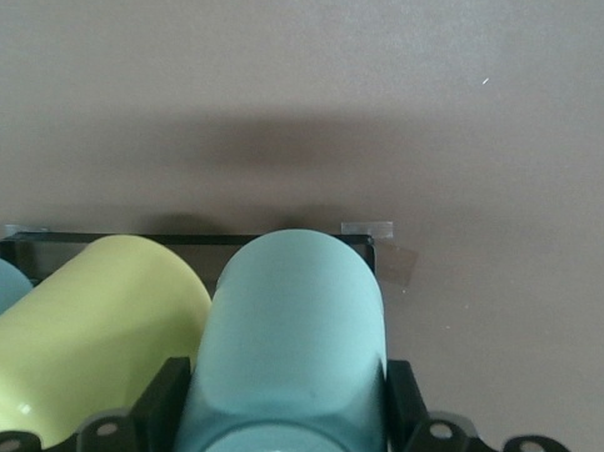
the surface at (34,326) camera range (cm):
16.0
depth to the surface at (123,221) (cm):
29.5
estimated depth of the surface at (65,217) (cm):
29.7
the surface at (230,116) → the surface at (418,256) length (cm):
13.5
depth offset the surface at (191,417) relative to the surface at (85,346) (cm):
-3.6
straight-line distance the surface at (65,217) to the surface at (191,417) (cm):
21.3
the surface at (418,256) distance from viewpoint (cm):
28.4
